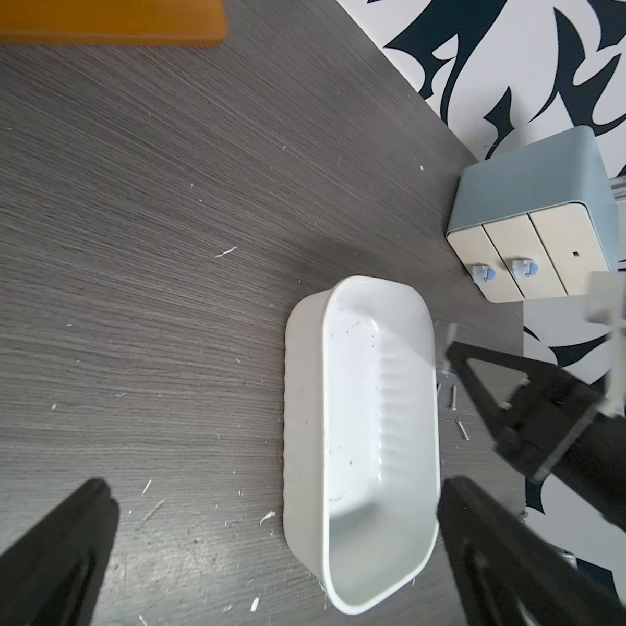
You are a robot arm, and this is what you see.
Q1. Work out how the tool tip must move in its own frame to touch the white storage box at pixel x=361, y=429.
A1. 10.0 cm to the right, 18.7 cm down, 21.0 cm forward

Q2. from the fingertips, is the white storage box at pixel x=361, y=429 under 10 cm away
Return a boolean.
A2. False

